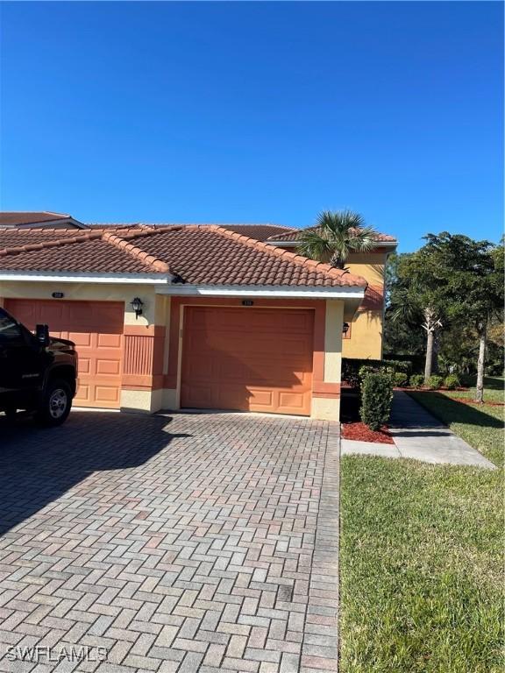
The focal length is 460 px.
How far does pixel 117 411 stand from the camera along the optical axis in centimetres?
1067

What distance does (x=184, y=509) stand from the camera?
507 cm

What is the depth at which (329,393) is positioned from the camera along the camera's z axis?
34.2 feet

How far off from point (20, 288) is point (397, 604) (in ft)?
34.2

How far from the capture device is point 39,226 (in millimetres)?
21328

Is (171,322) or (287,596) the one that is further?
(171,322)

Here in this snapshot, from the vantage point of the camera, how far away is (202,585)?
3.57 m

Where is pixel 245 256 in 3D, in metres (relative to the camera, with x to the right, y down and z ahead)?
(-0.17, -2.10, 12.12)

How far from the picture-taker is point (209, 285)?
1040 cm

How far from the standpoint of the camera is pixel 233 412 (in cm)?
1119

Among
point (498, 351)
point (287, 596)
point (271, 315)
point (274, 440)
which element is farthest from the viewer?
point (498, 351)

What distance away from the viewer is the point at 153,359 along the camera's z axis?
413 inches

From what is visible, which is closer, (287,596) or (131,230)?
(287,596)

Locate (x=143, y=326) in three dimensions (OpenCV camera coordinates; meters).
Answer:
(-2.48, -0.23, 10.52)

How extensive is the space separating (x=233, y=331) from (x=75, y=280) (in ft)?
12.4

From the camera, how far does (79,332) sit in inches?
431

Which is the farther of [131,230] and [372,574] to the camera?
[131,230]

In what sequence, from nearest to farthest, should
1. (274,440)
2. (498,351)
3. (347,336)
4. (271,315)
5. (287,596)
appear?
(287,596) < (274,440) < (271,315) < (347,336) < (498,351)

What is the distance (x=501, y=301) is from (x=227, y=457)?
1401 cm

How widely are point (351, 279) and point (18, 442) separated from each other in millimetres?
7133

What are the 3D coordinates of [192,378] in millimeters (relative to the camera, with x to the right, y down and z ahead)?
(-1485, 1029, 11453)

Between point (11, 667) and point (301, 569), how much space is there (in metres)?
2.19

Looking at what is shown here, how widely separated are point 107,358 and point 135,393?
1155 mm
